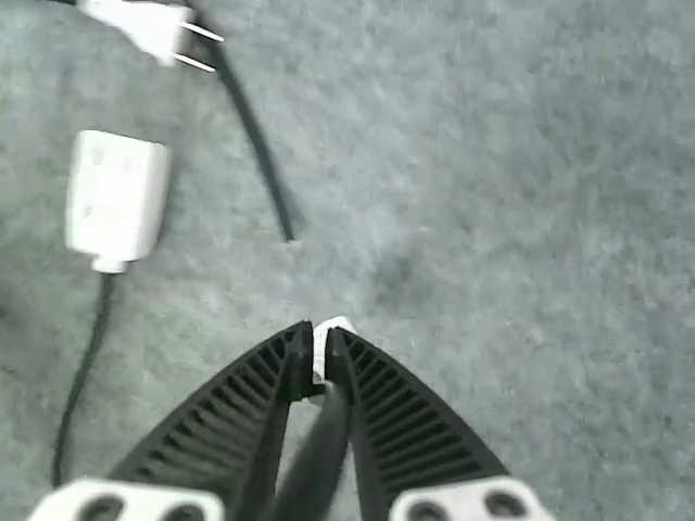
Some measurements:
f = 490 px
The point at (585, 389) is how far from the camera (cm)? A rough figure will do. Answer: 23 cm
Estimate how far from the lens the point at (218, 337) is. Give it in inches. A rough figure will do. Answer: 9 in
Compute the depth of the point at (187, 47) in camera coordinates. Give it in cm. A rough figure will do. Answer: 21 cm
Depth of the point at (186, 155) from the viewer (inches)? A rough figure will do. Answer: 9 in
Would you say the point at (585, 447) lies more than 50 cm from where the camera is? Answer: no
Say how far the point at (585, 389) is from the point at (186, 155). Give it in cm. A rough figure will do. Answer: 21 cm
